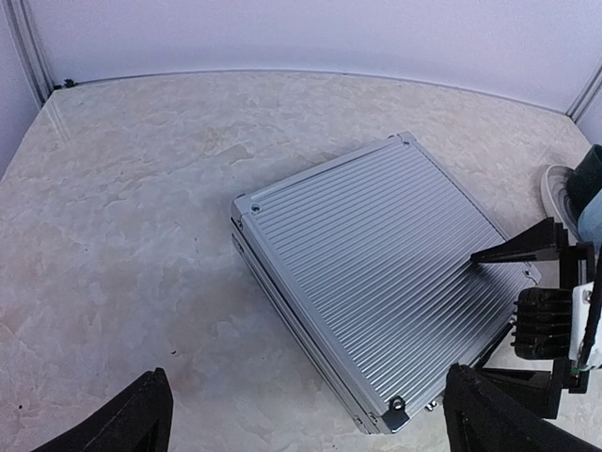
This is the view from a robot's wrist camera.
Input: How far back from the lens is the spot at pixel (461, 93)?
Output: 538 mm
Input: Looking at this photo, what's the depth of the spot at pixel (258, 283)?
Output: 288 mm
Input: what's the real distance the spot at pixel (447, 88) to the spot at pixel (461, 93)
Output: 30 mm
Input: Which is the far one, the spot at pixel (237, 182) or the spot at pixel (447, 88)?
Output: the spot at pixel (447, 88)
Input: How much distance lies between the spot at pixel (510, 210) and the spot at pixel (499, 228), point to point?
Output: 141 mm
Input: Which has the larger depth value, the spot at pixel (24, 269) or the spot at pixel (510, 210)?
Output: the spot at pixel (510, 210)
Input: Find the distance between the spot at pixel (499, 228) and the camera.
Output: 275 mm
